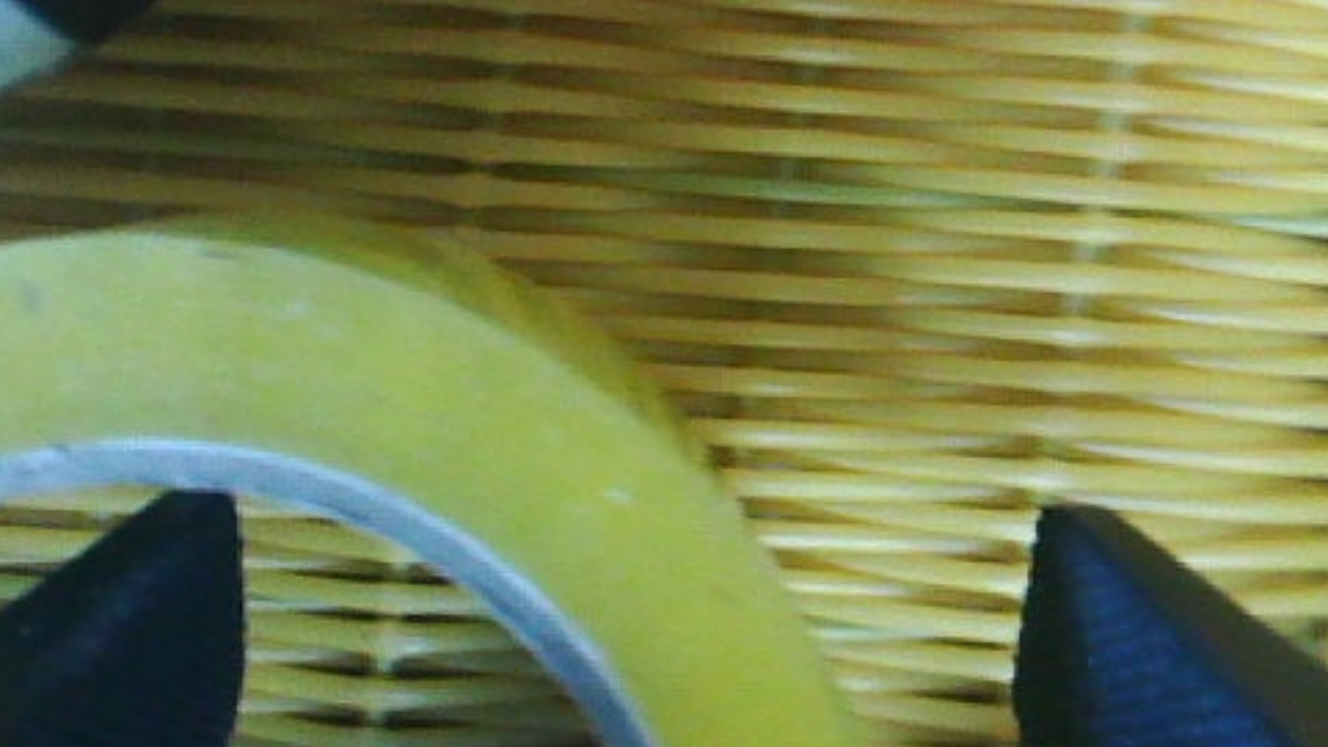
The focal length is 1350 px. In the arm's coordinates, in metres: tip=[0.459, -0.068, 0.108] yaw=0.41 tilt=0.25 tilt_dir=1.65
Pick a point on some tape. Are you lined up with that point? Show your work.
Tape: pixel (351, 373)
Where the gripper would land: (673, 638)
Error right in the picture: about -0.023 m
Error up in the picture: about 0.027 m
Picture right, in the arm's axes = (cos(yaw), sin(yaw)) = (cos(0.41), sin(0.41)) = (0.917, 0.399)
Picture up, in the arm's axes = (-sin(yaw), cos(yaw)) = (-0.399, 0.917)
Move = error right * picture right + error up * picture up = -0.023 * (0.917, 0.399) + 0.027 * (-0.399, 0.917) = (-0.032, 0.016) m
Goal = tip + move = (0.459, -0.068) + (-0.032, 0.016) = (0.427, -0.052) m
Distance to move = sqrt((-0.032)^2 + 0.016^2) = 0.036 m
Lined up (within 0.02 m)? 0.036 >= 0.02, so no
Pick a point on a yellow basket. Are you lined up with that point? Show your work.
Yellow basket: pixel (1012, 147)
Where the gripper would land: (673, 638)
Error right in the picture: about 0.044 m
Error up in the picture: about 0.039 m
Picture right, in the arm's axes = (cos(yaw), sin(yaw)) = (cos(0.41), sin(0.41)) = (0.917, 0.399)
Picture up, in the arm's axes = (-sin(yaw), cos(yaw)) = (-0.399, 0.917)
Move = error right * picture right + error up * picture up = 0.044 * (0.917, 0.399) + 0.039 * (-0.399, 0.917) = (0.025, 0.053) m
Goal = tip + move = (0.459, -0.068) + (0.025, 0.053) = (0.484, -0.015) m
Distance to move = sqrt(0.025^2 + 0.053^2) = 0.059 m
Lined up (within 0.02 m)? 0.059 >= 0.02, so no
